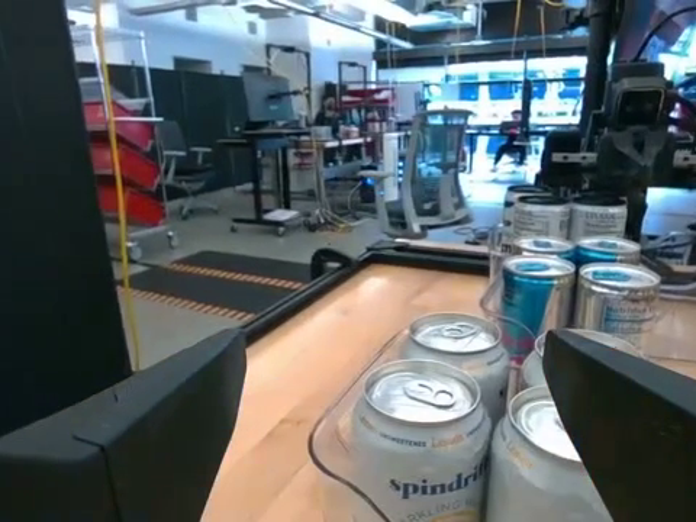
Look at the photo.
Question: Aligning with the silver-white cans at <425, 421>. Lateral correction? Vertical correction, in centimetres? Answer in a sentence.
Answer: The offset is 1.6cm to the right and 7.3cm down.

Question: Is the gripper going to be short of the silver-white cans at <425, 421> even after moving 20cm in the direction it points? Write 1 for yes and 0 for no.
Answer: 0

